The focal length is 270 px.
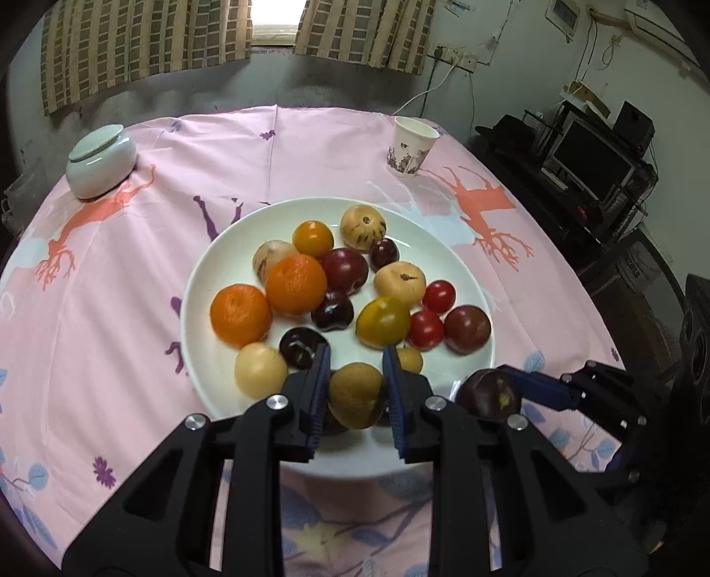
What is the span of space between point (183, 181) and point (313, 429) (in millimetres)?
363

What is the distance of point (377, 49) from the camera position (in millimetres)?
634

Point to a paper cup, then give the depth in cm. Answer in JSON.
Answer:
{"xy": [411, 147], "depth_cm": 35.9}

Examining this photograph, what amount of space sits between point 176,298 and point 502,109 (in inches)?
59.35

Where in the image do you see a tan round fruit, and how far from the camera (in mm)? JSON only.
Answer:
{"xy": [355, 395], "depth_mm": 108}

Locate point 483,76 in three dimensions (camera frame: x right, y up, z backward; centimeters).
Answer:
(59.5, 95.2, -89.3)

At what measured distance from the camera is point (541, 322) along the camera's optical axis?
266 mm

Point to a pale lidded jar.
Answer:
[101,161]

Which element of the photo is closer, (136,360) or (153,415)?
(153,415)

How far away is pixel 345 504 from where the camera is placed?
0.140 meters

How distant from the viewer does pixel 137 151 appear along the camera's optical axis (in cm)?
33.9

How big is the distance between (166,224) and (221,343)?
17.9 centimetres

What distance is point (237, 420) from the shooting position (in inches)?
2.97

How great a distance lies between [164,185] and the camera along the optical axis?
0.961 feet

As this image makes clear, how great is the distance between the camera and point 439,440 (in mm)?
67

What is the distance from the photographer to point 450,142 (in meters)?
0.535

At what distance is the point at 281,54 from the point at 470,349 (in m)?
1.060

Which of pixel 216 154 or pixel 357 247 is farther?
pixel 216 154

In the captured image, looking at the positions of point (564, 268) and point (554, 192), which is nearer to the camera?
point (564, 268)

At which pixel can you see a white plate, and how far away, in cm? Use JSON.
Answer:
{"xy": [444, 249], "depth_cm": 27.0}

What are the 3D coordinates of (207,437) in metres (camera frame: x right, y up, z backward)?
(-0.043, -0.046, -0.062)
